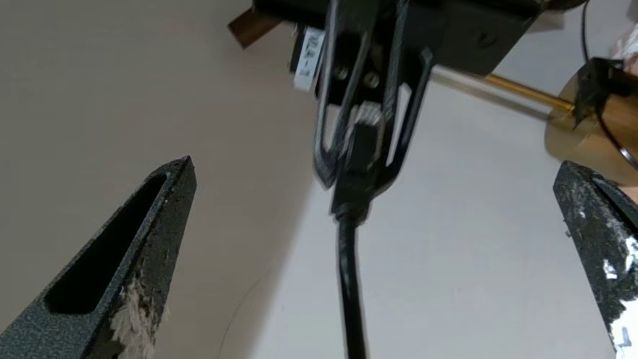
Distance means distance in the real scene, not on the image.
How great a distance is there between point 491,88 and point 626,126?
168 millimetres

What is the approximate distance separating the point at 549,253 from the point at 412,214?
0.544 ft

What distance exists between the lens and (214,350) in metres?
0.413

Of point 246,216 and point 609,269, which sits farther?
point 246,216

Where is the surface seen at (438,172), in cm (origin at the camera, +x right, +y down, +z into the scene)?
(13.9, -0.8, 54.8)

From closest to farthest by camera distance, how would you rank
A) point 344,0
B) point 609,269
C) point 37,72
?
point 609,269
point 344,0
point 37,72

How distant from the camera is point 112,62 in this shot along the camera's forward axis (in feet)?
1.752

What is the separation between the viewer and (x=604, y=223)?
0.317ft

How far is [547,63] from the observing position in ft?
2.199

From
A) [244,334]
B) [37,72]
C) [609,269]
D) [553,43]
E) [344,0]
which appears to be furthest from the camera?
[553,43]

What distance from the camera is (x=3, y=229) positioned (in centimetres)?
43.1

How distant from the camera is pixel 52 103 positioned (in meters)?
0.498

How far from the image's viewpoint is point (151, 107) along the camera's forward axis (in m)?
0.517

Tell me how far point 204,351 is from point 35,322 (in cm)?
36.8

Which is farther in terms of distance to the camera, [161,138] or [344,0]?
[161,138]

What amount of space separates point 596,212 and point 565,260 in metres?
0.484

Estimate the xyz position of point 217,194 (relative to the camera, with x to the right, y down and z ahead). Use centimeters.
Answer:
(-10.3, 1.5, 48.4)

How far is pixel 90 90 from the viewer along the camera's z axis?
513mm

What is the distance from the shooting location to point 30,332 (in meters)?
0.071

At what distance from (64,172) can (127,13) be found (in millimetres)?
218

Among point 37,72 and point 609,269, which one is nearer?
point 609,269

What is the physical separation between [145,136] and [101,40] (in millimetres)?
138

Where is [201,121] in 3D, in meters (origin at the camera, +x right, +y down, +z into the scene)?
(-0.128, -0.063, 0.519)
